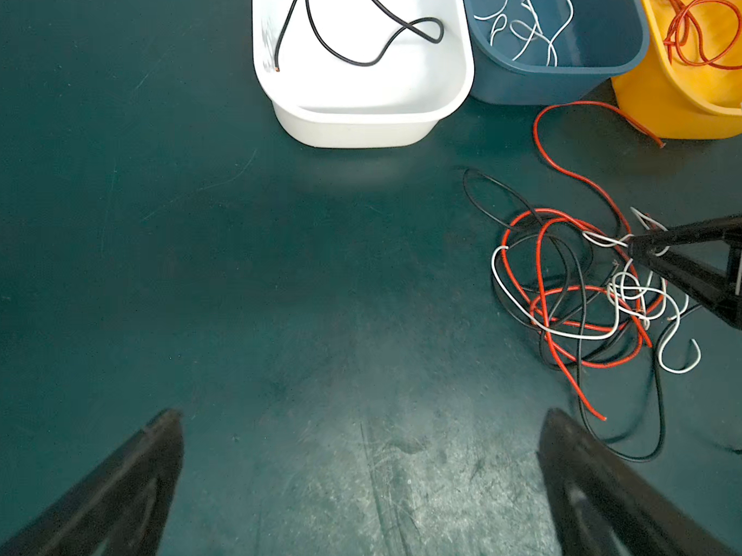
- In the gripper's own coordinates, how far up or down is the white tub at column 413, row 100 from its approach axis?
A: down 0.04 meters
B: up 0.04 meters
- B
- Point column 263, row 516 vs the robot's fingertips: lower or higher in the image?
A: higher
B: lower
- B
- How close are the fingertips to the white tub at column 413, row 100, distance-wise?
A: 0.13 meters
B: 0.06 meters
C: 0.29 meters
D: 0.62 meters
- C
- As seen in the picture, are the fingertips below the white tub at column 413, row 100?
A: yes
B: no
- A
